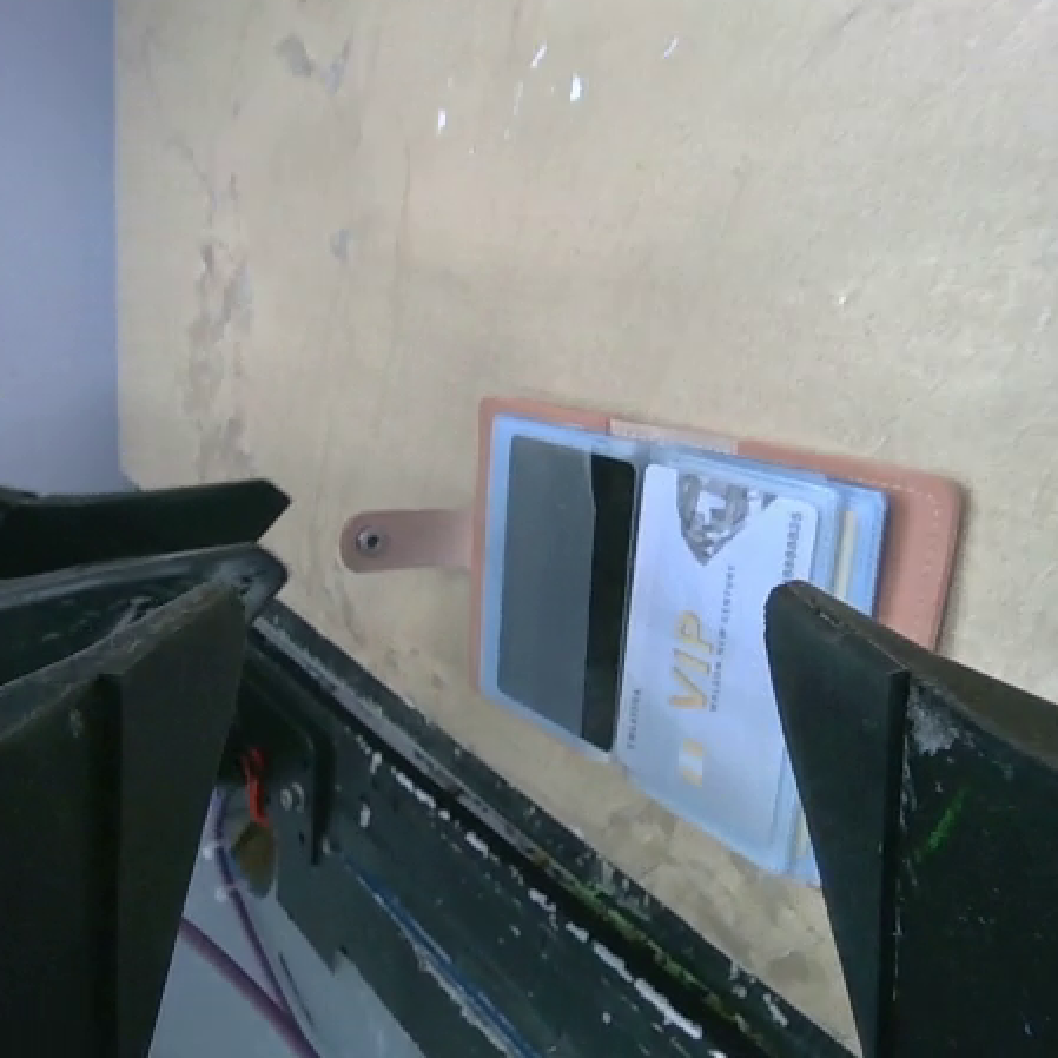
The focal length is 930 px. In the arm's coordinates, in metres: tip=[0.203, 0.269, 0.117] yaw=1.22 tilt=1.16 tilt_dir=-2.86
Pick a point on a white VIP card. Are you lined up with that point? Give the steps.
White VIP card: pixel (701, 745)
Going straight down, the gripper lands at: (836, 560)
Gap right in the picture ≈ -0.039 m
Gap up in the picture ≈ -0.051 m
Picture right, in the arm's axes = (cos(yaw), sin(yaw)) = (cos(1.22), sin(1.22)) = (0.344, 0.939)
Picture up, in the arm's axes = (-sin(yaw), cos(yaw)) = (-0.939, 0.344)
Move = gap right × picture right + gap up × picture up = -0.039 × (0.344, 0.939) + (-0.051) × (-0.939, 0.344) = (0.034, -0.054) m
Target = tip + move = (0.203, 0.269) + (0.034, -0.054) = (0.237, 0.215) m
Distance to move = √(0.034² + (-0.054)²) = 0.064 m
Lined up (within 0.02 m)? 0.064 ≥ 0.02, so no
